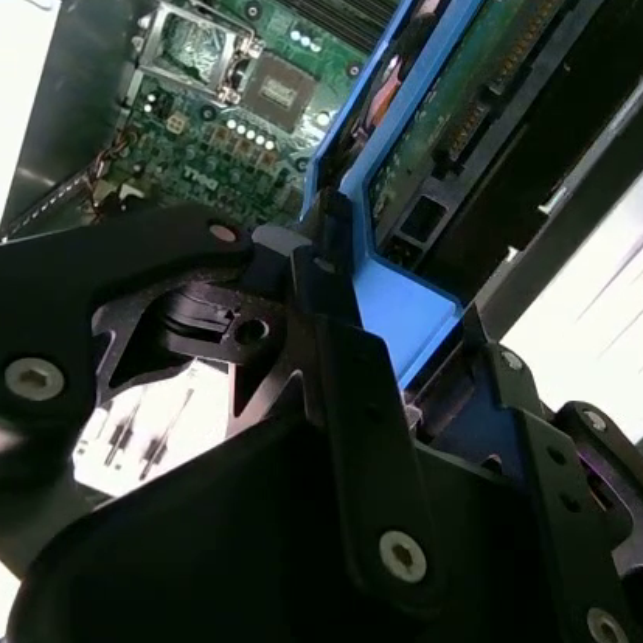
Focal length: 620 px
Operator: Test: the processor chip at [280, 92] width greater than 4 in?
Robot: no
